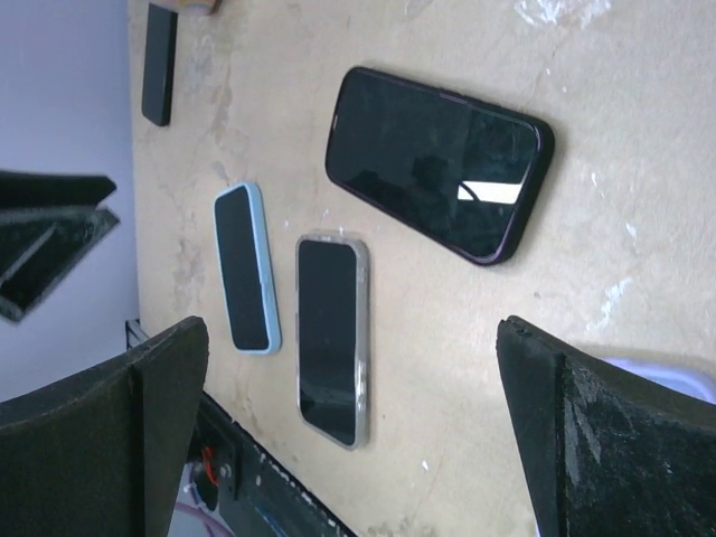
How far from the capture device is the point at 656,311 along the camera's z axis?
0.639ft

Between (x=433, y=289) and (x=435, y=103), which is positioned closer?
(x=435, y=103)

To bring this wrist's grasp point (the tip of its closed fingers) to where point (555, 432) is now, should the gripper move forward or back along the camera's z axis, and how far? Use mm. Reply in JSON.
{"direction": "back", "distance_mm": 43}

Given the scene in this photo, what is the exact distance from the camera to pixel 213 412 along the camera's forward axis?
545mm

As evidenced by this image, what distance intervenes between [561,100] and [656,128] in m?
0.043

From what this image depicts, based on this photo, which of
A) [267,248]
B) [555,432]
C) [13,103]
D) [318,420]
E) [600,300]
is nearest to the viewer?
[555,432]

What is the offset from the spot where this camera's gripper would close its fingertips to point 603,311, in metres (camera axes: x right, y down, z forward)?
(0.109, 0.001, 0.062)

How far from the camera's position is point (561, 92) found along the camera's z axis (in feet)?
0.708

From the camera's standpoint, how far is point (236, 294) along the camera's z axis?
1.475ft

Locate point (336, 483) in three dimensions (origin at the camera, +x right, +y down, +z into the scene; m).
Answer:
(-0.017, 0.171, 0.382)

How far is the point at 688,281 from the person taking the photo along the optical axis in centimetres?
18.5

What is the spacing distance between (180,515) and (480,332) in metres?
0.575

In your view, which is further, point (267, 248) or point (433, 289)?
point (267, 248)

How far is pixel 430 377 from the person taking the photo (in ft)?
0.961

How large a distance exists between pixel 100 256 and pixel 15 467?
0.741 meters

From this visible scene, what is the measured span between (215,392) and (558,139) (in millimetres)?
461

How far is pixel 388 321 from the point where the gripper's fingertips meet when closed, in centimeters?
16.9

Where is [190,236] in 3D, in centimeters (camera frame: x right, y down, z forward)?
(-19.1, -3.6, 55.5)

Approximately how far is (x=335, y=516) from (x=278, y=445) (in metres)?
0.090

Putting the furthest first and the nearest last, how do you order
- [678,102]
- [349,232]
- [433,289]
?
[349,232], [433,289], [678,102]

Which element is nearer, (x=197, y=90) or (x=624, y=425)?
(x=624, y=425)

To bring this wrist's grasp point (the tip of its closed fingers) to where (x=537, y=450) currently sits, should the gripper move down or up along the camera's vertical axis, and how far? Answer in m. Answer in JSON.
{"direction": "down", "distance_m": 0.026}

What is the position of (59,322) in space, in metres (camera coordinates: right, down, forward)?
(-0.443, 0.081, 0.714)

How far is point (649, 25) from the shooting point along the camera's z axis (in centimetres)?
18.7

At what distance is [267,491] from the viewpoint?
0.465 meters

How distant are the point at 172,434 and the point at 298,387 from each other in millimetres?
275

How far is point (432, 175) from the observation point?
261 millimetres
